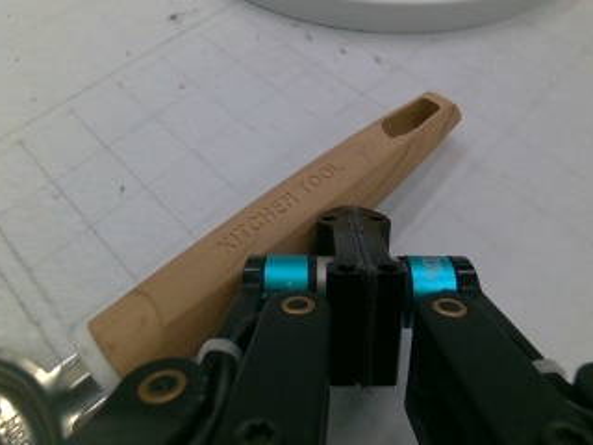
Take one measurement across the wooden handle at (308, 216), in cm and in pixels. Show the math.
True span: about 12.1 cm
Edges: (92, 370), (457, 110)
Apparent span = sqrt((457 - 92)^2 + (370 - 110)^2) = 448 px
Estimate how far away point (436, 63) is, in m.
0.15
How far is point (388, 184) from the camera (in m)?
0.11
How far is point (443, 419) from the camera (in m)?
0.06
